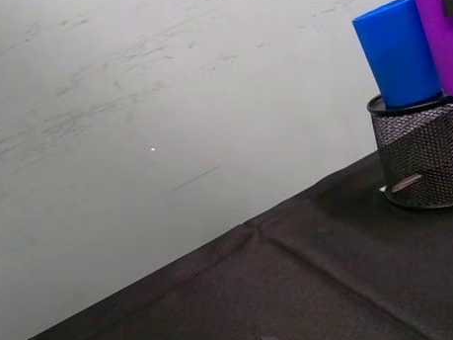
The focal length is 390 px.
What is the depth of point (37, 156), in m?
0.634
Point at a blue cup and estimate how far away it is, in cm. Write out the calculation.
Location: (390, 33)
Edge pixels: (381, 6), (419, 101)
Apparent span = sqrt((419 - 381)^2 + (101 - 6)^2) = 102 px
True span ≈ 8.2 cm
Depth = focal length * true span / apparent span = 390 * 8.2 / 102 = 31.4 cm
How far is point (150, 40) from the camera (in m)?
0.642
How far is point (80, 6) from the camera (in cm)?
59.3
